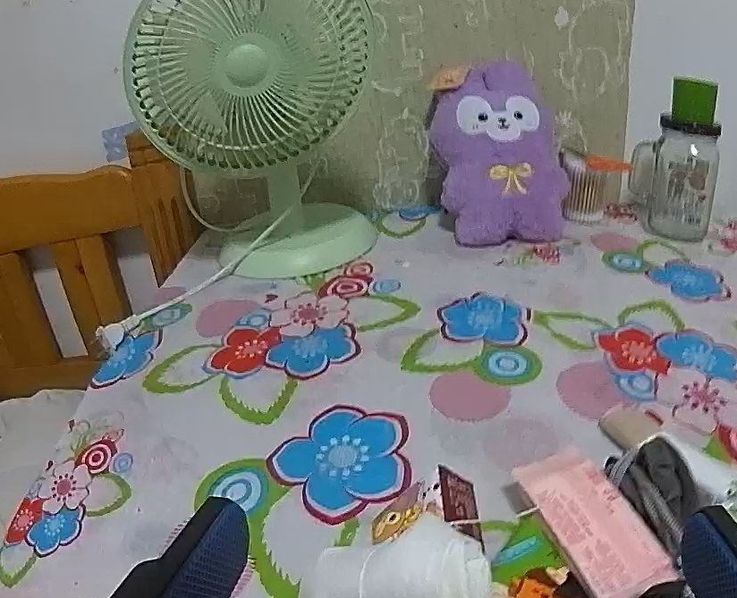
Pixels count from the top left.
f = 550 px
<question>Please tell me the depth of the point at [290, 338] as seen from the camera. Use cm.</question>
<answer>About 43.9 cm.</answer>
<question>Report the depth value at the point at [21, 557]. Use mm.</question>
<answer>Looks like 253 mm.</answer>
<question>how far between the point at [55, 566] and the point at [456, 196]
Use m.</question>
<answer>It's about 0.487 m.</answer>
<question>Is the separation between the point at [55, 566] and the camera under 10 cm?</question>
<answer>Nope.</answer>
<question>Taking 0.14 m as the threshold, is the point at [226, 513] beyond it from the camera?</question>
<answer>Nope.</answer>
